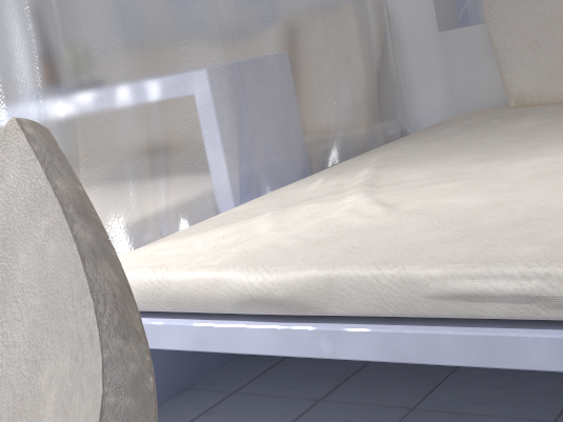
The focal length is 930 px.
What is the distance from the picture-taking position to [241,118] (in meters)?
2.59

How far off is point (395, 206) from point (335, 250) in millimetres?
293

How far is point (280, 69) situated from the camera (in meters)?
2.81

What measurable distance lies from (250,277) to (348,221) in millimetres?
294

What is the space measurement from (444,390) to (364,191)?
47cm

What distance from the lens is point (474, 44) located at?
3.44 meters

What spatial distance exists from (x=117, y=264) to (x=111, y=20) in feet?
4.82

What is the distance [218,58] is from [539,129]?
92cm

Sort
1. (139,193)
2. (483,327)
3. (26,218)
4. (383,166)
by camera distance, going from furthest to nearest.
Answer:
(383,166), (139,193), (483,327), (26,218)

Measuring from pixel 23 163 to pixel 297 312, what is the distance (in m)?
0.74

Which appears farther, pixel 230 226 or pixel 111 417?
pixel 230 226

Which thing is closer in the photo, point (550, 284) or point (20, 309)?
point (20, 309)

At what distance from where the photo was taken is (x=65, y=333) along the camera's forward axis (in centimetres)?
82

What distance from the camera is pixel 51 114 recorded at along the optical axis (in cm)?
203

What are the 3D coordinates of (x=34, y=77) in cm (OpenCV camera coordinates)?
(-54, -29, 201)

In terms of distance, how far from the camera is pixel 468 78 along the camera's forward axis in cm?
349

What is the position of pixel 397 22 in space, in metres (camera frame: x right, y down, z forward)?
(0.44, -0.72, 3.59)

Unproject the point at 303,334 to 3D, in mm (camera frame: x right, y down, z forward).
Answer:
(37, 211, 1610)

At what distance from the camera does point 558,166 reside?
2.04 m

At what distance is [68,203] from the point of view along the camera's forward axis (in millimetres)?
918

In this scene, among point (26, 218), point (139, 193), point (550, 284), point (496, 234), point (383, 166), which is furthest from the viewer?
point (383, 166)

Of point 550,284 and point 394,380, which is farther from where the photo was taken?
point 394,380

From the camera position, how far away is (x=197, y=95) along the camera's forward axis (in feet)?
8.17
